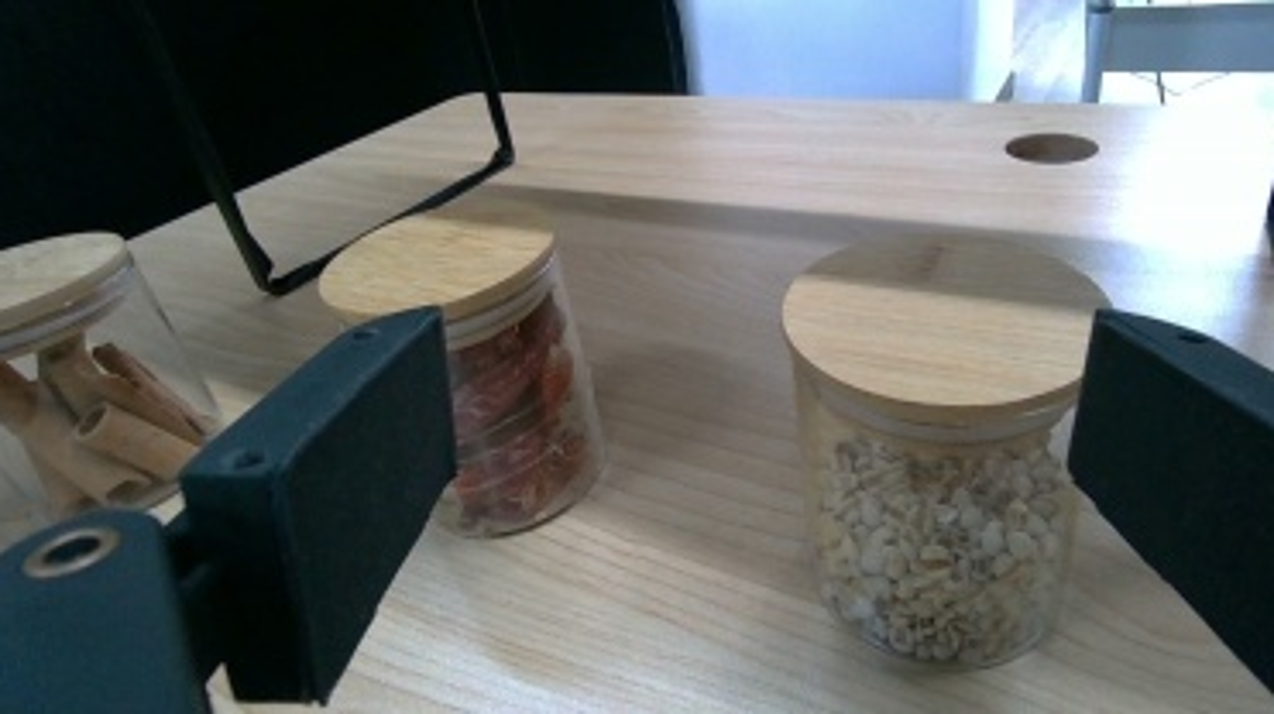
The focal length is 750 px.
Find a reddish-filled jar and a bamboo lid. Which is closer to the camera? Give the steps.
Reddish-filled jar: pixel (485, 389), depth ≈ 20.8 cm
Bamboo lid: pixel (942, 327), depth ≈ 15.3 cm
Depths: 15.3 < 20.8
Answer: bamboo lid
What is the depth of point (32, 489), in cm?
24.9
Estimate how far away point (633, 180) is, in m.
0.474
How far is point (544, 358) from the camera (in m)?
0.217
